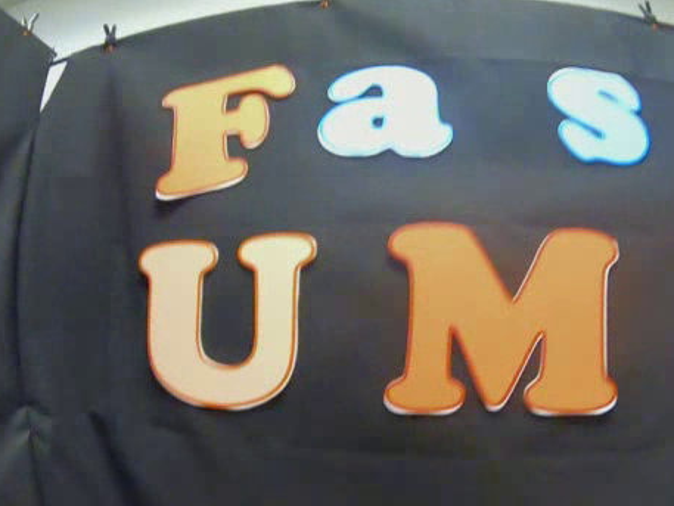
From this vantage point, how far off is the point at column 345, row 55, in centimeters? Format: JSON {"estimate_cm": 84.4}
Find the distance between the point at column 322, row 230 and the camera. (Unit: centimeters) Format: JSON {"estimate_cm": 73.0}
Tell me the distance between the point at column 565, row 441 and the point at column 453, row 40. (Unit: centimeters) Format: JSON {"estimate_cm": 80.9}
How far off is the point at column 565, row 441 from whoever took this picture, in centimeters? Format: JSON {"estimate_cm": 57.5}
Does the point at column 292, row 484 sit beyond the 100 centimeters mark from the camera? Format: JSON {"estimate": false}
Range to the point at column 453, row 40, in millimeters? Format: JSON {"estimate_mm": 814}
